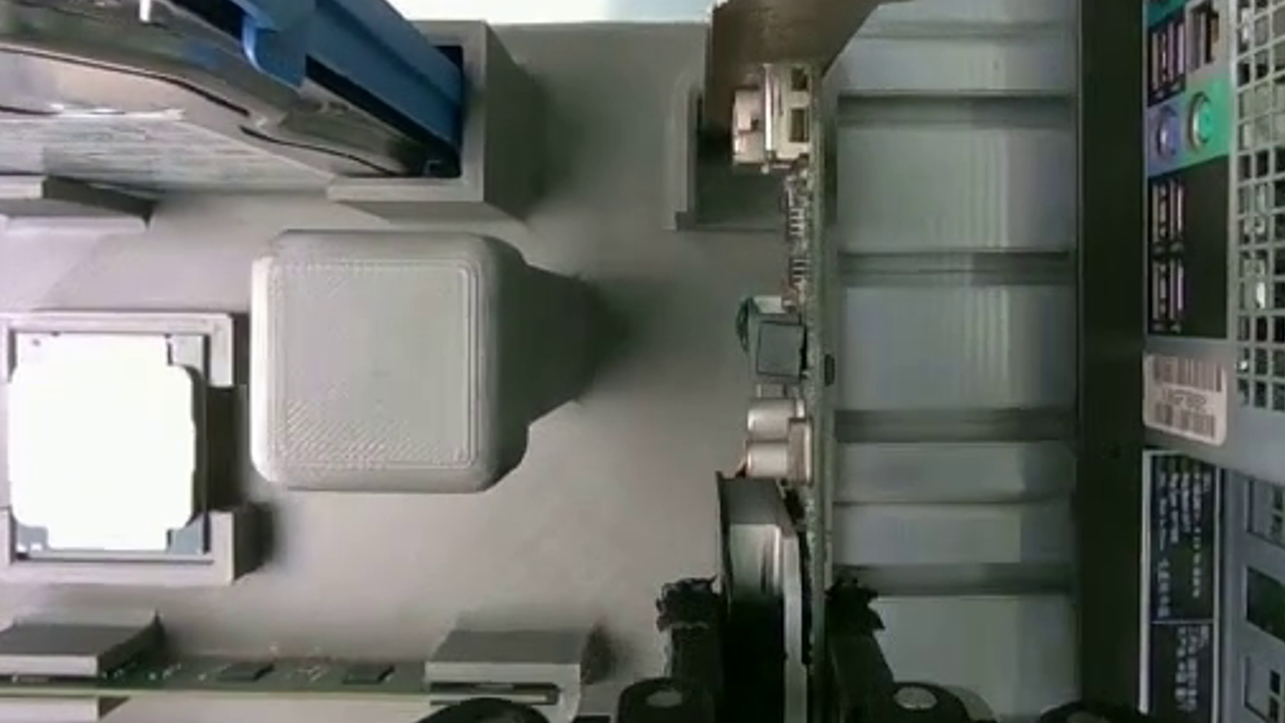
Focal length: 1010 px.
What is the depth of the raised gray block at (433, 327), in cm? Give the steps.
Physical size ≈ 2.8 cm
Edge pixels: (433, 232), (433, 492)
Apparent size = 492 − 232 = 260 px
Depth = focal length × physical size / apparent size = 1010 × 2.8 / 260 = 10.9 cm
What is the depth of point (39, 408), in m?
0.233
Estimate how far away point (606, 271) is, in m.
0.249
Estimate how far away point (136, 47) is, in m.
0.114
